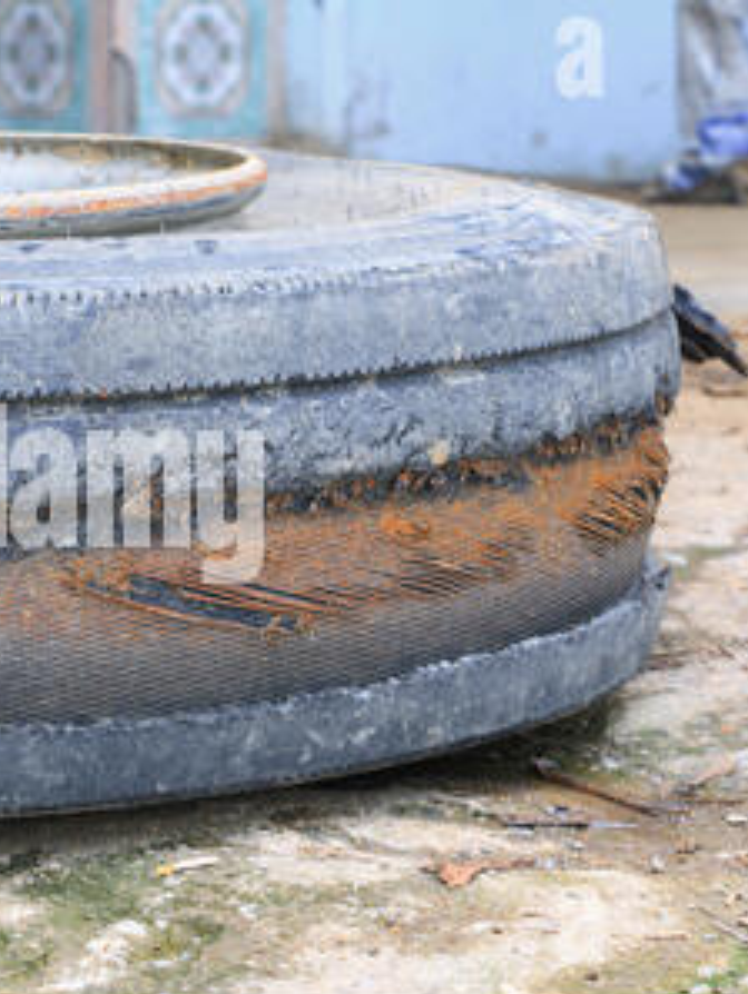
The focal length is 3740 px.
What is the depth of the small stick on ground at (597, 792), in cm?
157.4
